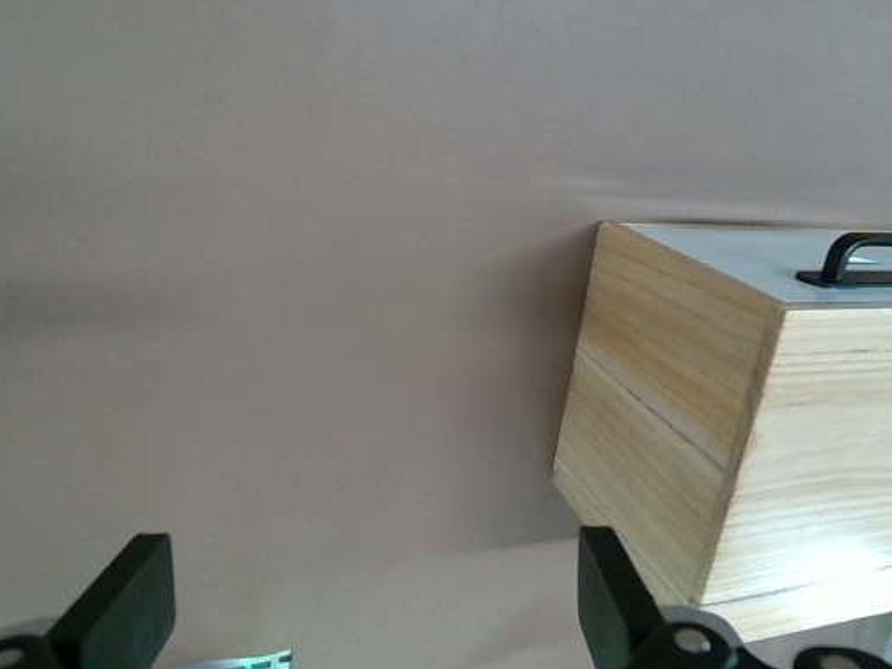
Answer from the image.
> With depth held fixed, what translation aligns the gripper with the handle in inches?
Right by 10.9 in and up by 1.7 in
